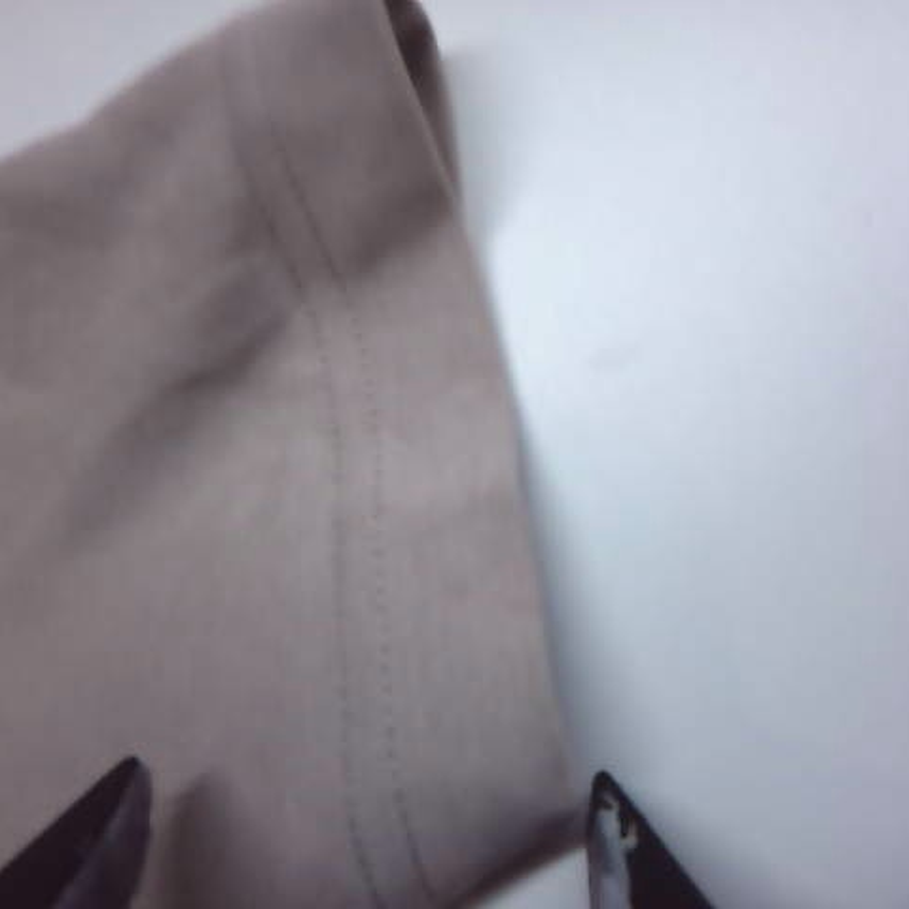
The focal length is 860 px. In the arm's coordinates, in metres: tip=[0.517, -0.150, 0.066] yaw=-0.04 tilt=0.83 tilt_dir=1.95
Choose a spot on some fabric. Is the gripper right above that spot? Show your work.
Fabric: pixel (178, 510)
Spot straight below the gripper: (429, 766)
Offset right in the picture ≈ -0.045 m
Offset up in the picture ≈ 0.034 m
Picture right, in the arm's axes = (cos(yaw), sin(yaw)) = (cos(-0.04), sin(-0.04)) = (0.999, -0.040)
Picture up, in the arm's axes = (-sin(yaw), cos(yaw)) = (0.040, 0.999)
Move = offset right · picture right + offset up · picture up = -0.045 · (0.999, -0.040) + 0.034 · (0.040, 0.999) = (-0.044, 0.036) m
Target = tip + move = (0.517, -0.150) + (-0.044, 0.036) = (0.473, -0.114) m
Distance to move = √((-0.044)² + 0.036²) = 0.057 m
Lined up (within 0.02 m)? 0.057 ≥ 0.02, so no
